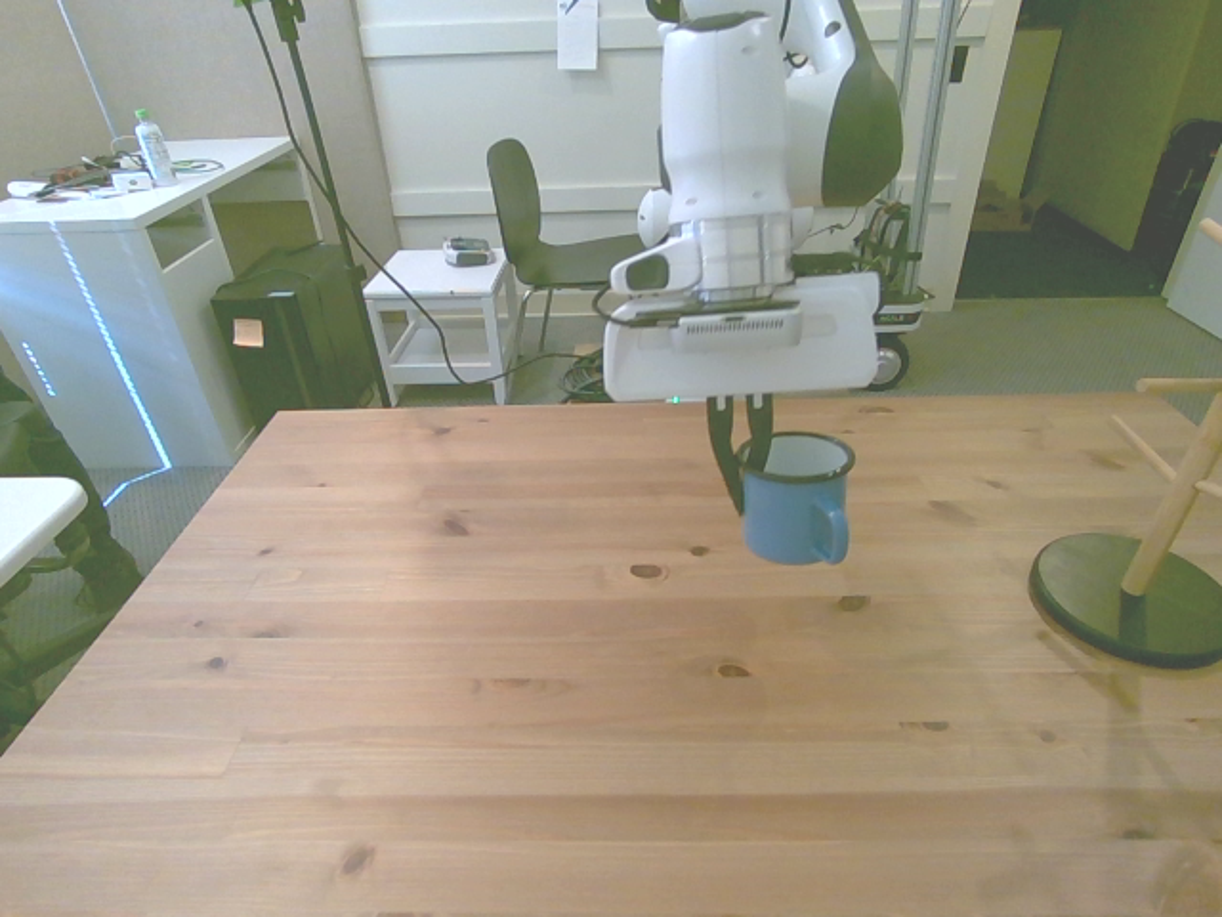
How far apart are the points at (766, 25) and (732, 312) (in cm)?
17.9
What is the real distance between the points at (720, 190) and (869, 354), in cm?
15.5
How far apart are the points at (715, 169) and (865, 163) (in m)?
0.129
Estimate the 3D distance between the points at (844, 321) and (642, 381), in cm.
14.9
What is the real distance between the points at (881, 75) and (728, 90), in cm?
14.5
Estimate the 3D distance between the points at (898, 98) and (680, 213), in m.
0.186
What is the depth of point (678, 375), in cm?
55.2
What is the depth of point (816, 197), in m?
0.571
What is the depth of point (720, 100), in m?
0.470
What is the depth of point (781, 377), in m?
0.541
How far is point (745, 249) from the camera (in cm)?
49.5
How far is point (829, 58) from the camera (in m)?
0.591
